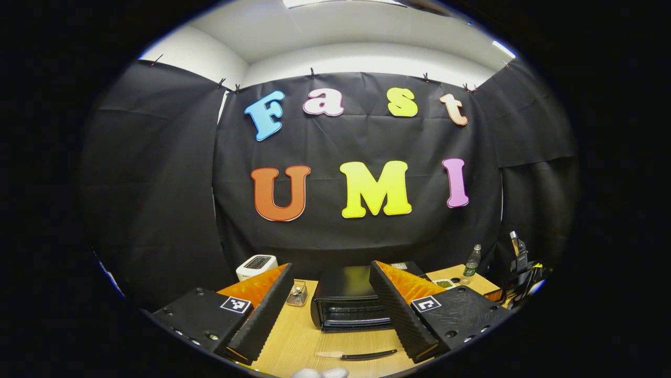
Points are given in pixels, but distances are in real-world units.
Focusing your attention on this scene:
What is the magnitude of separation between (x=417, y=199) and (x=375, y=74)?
2.767ft

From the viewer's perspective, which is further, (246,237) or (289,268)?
(246,237)

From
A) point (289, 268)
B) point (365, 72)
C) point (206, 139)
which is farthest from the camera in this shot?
point (365, 72)

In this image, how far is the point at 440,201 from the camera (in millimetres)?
675

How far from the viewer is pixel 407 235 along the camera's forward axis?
678 millimetres

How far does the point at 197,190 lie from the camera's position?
1.938 ft

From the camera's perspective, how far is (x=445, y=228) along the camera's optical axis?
2.200 feet

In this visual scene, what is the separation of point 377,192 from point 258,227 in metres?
0.571

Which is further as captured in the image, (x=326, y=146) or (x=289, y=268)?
(x=326, y=146)

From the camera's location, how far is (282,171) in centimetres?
75.1

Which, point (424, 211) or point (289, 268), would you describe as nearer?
point (289, 268)

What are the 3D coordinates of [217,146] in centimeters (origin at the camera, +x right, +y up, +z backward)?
(-62.3, 28.3, -71.1)

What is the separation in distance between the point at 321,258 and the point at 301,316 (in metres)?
0.318

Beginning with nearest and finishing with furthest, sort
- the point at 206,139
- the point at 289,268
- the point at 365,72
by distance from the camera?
the point at 289,268 < the point at 206,139 < the point at 365,72

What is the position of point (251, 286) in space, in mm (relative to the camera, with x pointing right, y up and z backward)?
(-56, -72, -87)

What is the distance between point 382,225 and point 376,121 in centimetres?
57.1

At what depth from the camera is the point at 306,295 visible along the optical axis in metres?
0.509

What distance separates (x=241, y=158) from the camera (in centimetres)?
74.6

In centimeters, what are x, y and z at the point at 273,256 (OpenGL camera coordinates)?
(-24.3, -29.4, -60.4)

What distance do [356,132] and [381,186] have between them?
31.8 centimetres

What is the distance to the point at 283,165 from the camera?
75.4 cm

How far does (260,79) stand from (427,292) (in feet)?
4.704

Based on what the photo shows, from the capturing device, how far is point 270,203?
72.3 cm
